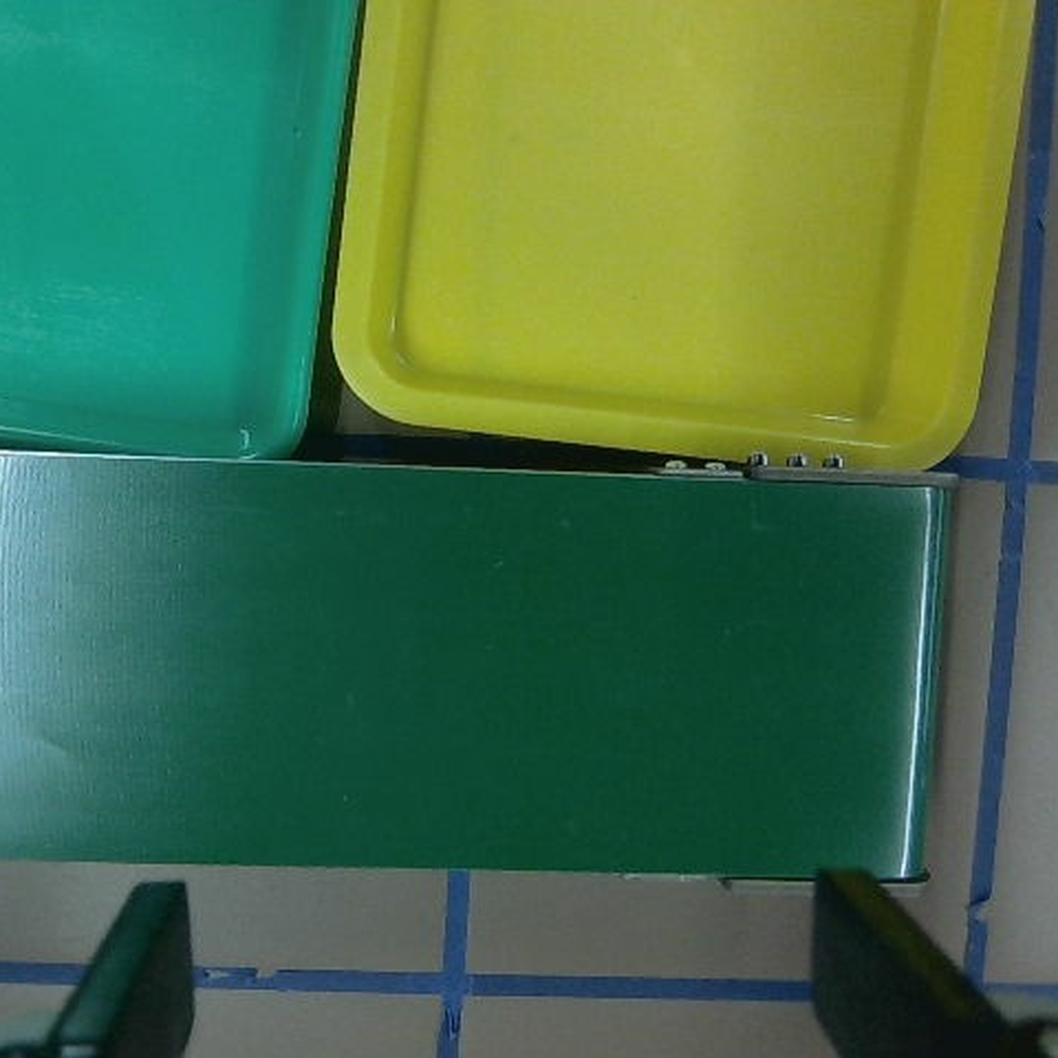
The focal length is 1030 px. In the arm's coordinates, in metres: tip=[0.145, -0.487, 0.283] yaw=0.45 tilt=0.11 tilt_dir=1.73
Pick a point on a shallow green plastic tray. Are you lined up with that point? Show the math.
Shallow green plastic tray: pixel (25, 221)
Where the gripper would land: (436, 682)
Error right in the picture ≈ -0.164 m
Error up in the picture ≈ 0.188 m
Picture right, in the arm's axes = (cos(yaw), sin(yaw)) = (cos(0.45), sin(0.45)) = (0.900, 0.435)
Picture up, in the arm's axes = (-sin(yaw), cos(yaw)) = (-0.435, 0.900)
Move = error right × picture right + error up × picture up = -0.164 × (0.900, 0.435) + 0.188 × (-0.435, 0.900) = (-0.229, 0.098) m
New position = tip + move = (0.145, -0.487) + (-0.229, 0.098) = (-0.084, -0.389) m
Length of the move = √((-0.229)² + 0.098²) = 0.249 m
Lined up (within 0.02 m)? 0.249 ≥ 0.02, so no
